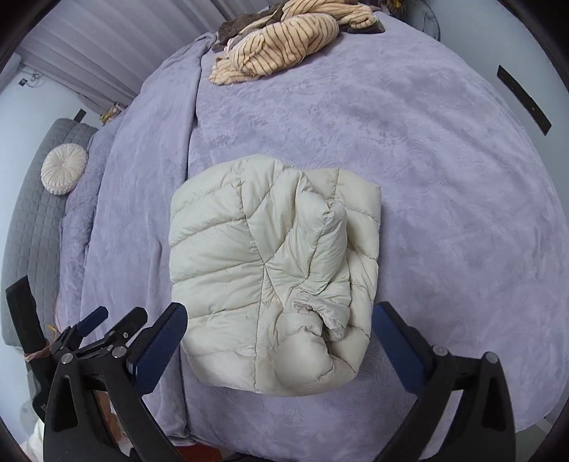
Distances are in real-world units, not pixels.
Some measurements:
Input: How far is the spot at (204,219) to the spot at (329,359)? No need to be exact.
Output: 177 mm.
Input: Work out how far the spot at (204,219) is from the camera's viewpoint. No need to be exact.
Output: 219 mm.
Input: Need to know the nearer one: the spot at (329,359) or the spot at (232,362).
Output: The spot at (329,359).
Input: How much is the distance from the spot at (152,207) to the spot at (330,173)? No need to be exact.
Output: 440 mm.
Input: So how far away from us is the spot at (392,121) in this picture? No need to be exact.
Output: 292 mm.
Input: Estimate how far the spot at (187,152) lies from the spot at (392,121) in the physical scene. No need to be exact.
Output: 460 mm.
